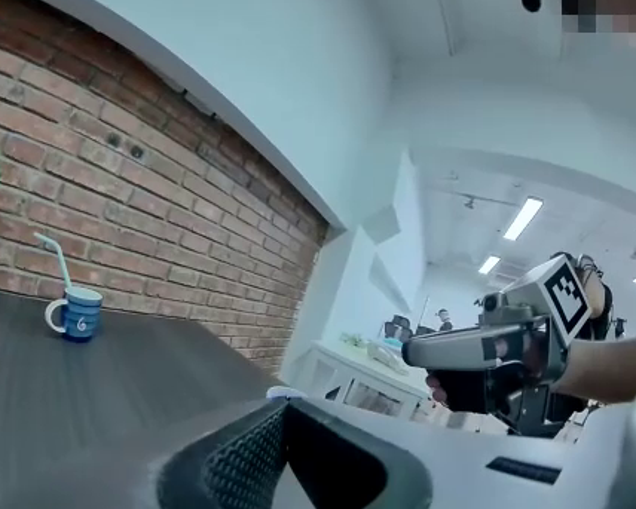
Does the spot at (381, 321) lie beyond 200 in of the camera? no
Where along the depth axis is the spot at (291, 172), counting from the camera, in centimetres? 91.5 cm
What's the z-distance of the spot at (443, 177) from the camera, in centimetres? 302.2 cm
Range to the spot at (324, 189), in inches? 42.7 in
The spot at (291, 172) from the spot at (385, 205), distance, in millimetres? 640 mm
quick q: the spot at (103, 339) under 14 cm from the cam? no
